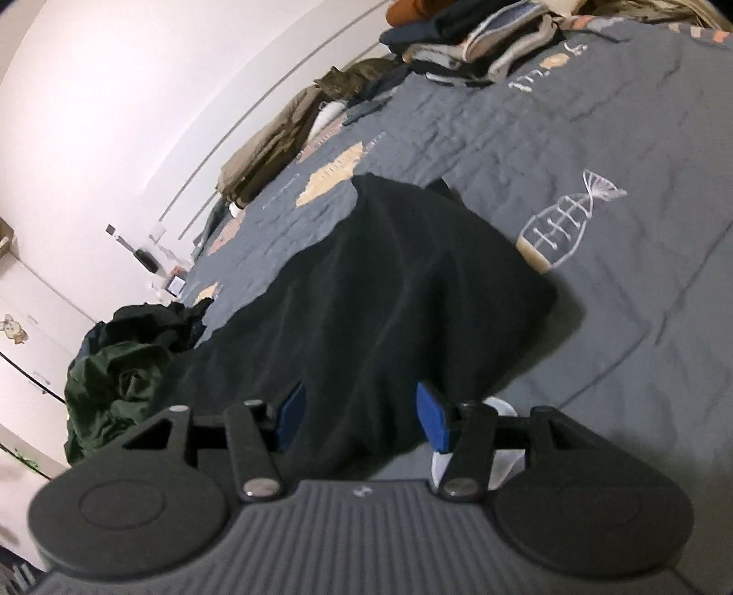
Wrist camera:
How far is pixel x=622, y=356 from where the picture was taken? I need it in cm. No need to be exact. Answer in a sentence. In camera coordinates, pixel x=622, y=356 has a depth of 15 cm.
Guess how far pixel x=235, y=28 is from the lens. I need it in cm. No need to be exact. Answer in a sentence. Pixel x=235, y=28 lies at roughly 120 cm from the camera.
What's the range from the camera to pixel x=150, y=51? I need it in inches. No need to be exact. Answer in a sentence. Relative to the camera, pixel x=150, y=51 sits at a depth of 46 in.
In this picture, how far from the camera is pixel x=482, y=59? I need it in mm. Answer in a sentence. The depth of pixel x=482, y=59 is 462 mm.
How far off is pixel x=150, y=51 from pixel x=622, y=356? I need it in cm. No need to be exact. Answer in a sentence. The actual distance between pixel x=622, y=356 and pixel x=150, y=51 is close to 216 cm.
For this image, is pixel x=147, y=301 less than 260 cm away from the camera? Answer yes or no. Yes.
